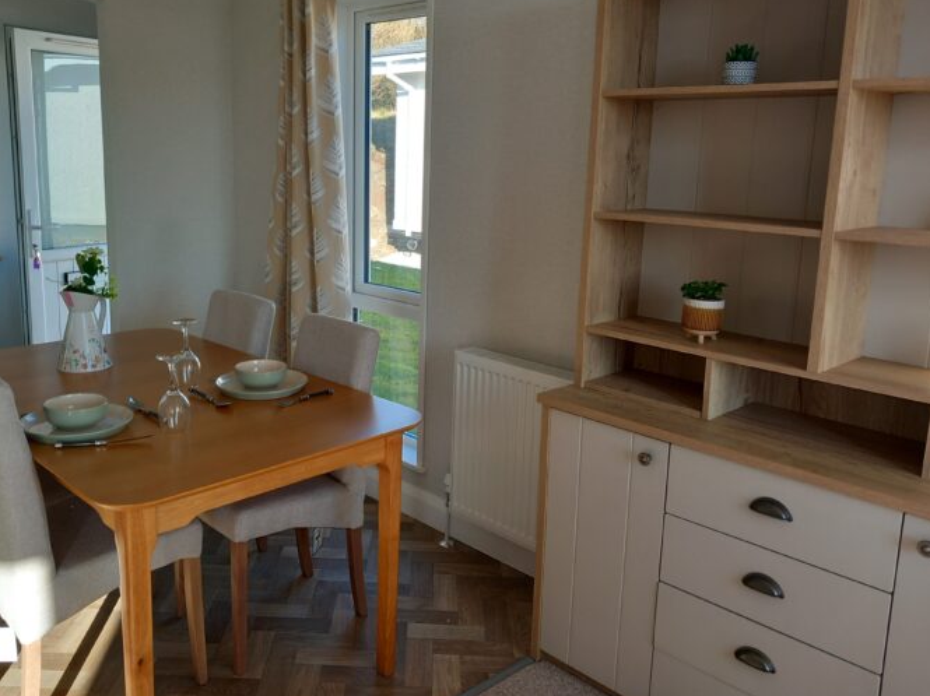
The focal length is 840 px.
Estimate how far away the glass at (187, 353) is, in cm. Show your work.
Endpoints: (182, 318), (193, 385)
Actual size: about 20.2 cm
Size in pixels = sqrt((193 - 182)^2 + (385 - 318)^2) = 68 px
Distance from the camera = focal length * actual size / size in pixels = 840 * 20.2 / 68 = 249.5 cm
